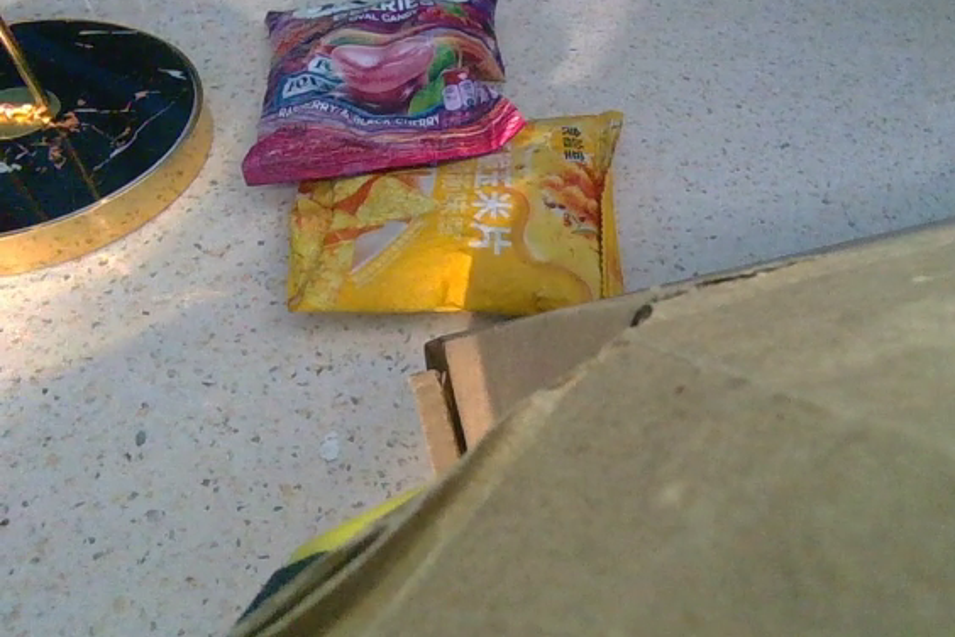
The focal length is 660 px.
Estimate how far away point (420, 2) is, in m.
0.341
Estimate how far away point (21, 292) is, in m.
0.255
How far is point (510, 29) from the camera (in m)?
0.415
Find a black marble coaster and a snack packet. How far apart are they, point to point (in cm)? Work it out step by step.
Black marble coaster: pixel (126, 87), depth ≈ 30.8 cm
Snack packet: pixel (378, 85), depth ≈ 30.8 cm
Difference in the image plane ≈ 12.0 cm
Depth difference = 30.8 - 30.8 = 0.0 cm
Straight-line distance = √(difference in the image plane² + depth difference²) = √(12.0² + 0.0²) = 12.0 cm
